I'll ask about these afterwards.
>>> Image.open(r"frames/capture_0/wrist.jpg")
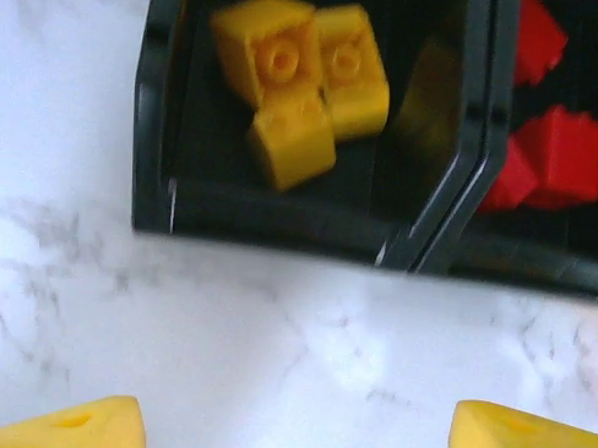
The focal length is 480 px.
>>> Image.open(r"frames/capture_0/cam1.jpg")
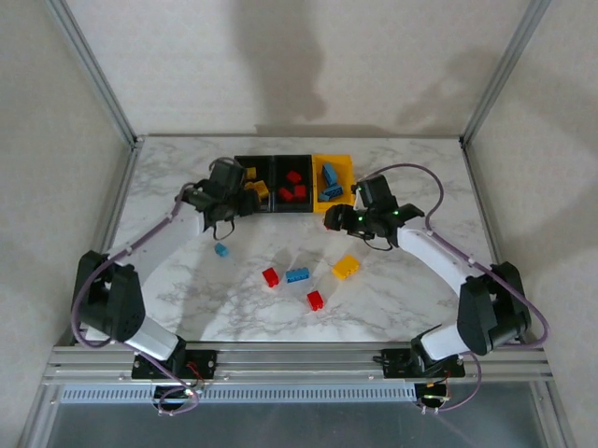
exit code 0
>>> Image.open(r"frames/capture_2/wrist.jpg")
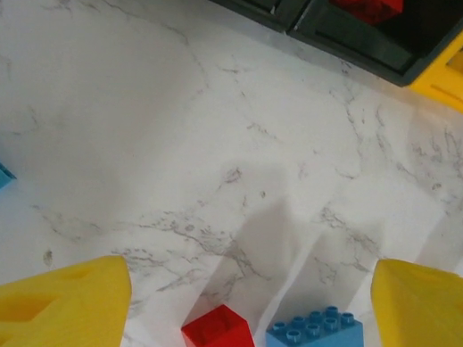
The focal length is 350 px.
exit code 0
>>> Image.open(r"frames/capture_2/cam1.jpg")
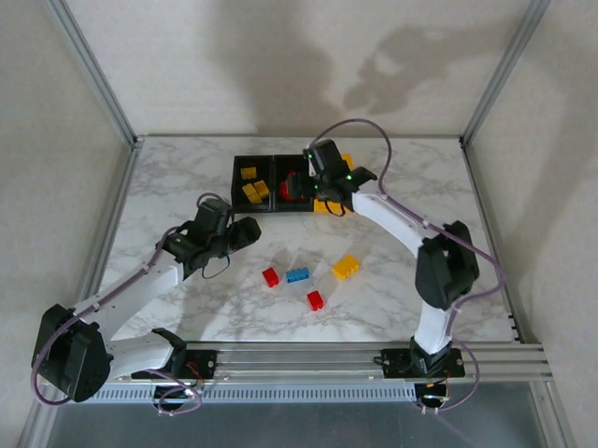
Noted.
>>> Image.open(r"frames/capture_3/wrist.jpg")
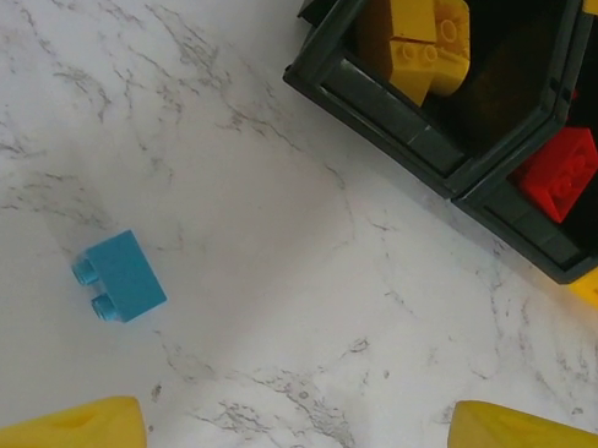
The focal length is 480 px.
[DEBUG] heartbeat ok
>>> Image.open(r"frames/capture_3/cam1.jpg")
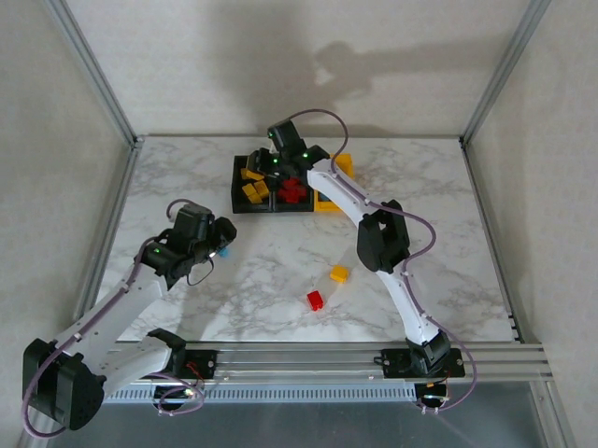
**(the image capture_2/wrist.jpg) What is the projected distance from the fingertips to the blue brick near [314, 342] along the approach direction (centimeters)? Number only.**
7.2

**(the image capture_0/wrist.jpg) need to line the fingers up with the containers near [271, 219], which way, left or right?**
left

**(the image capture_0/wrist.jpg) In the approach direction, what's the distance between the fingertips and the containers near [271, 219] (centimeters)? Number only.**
11.2

